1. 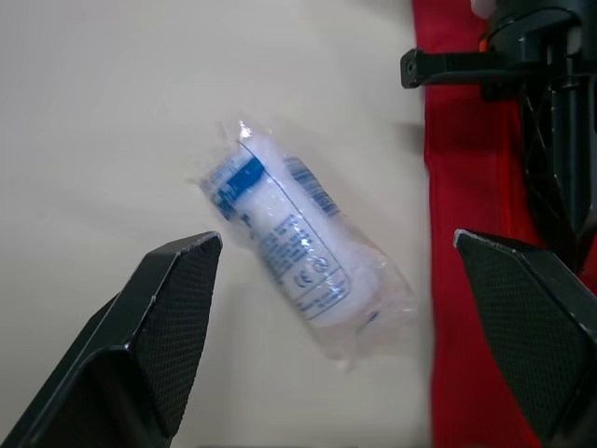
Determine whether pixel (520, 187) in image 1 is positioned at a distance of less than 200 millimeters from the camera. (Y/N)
Y

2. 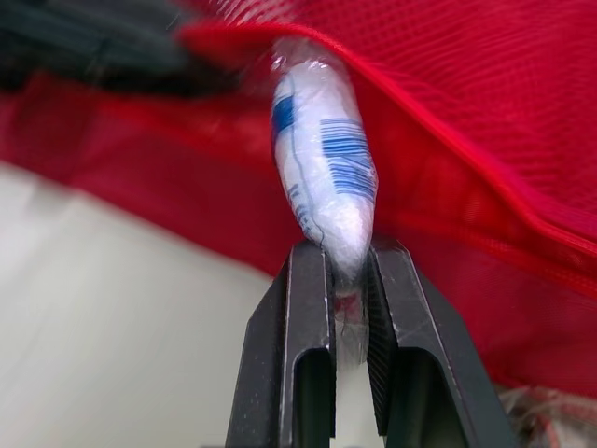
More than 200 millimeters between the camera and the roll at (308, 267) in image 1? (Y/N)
N

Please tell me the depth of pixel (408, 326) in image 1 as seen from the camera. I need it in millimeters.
133

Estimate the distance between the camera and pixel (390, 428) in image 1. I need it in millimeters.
121

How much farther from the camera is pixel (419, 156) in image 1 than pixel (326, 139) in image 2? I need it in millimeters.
74

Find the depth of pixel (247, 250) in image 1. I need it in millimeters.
134

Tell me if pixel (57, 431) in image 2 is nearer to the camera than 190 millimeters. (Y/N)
Y

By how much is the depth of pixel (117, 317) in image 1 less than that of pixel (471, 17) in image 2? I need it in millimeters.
59

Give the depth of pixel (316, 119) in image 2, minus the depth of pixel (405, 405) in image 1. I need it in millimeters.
-36

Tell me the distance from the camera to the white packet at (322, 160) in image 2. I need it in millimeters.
84

